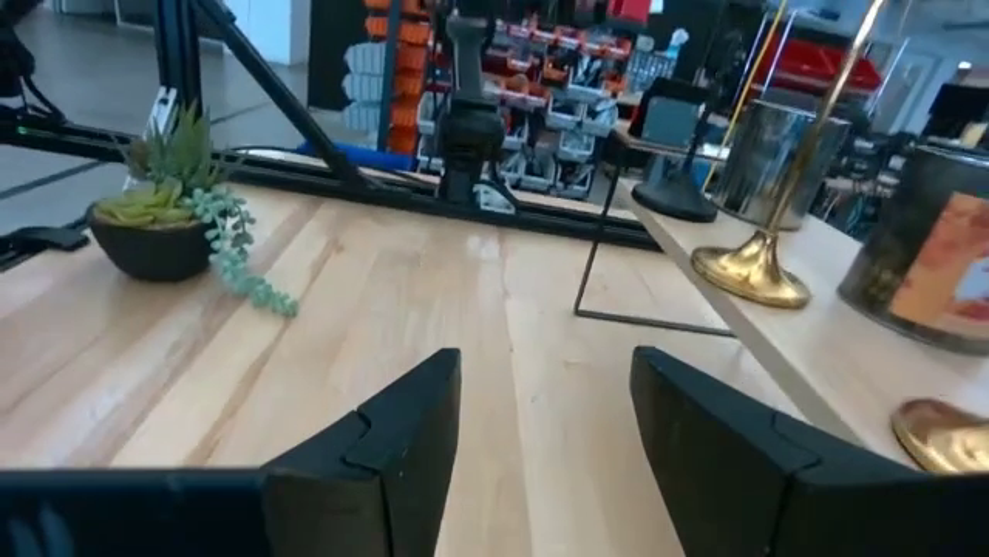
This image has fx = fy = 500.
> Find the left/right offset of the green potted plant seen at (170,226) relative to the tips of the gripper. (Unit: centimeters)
left: 27.8 centimeters
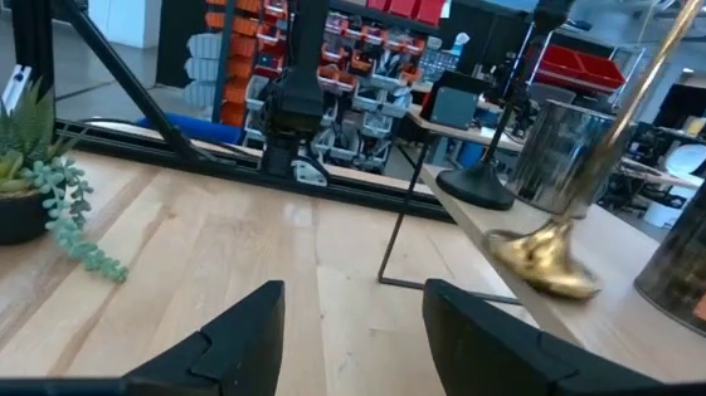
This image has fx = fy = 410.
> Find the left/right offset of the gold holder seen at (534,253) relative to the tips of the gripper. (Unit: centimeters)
right: 12.0 centimeters
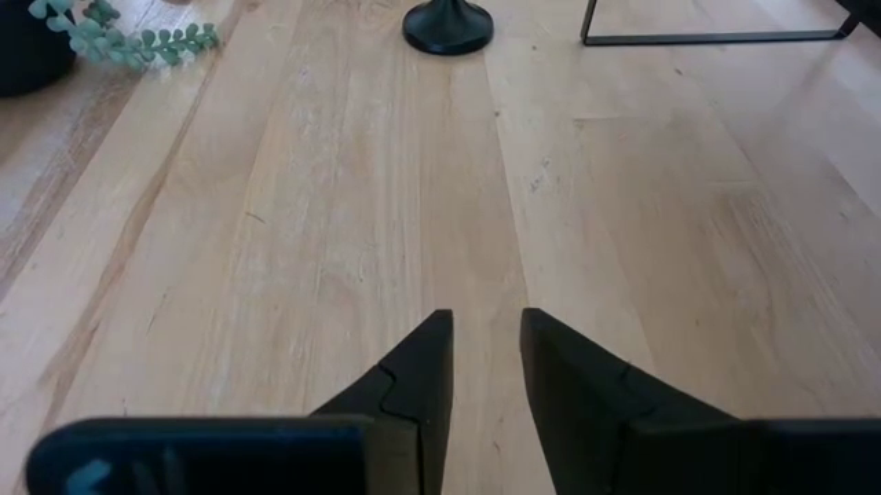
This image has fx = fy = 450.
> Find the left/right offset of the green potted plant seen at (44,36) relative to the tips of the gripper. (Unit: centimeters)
left: 25.9 centimeters
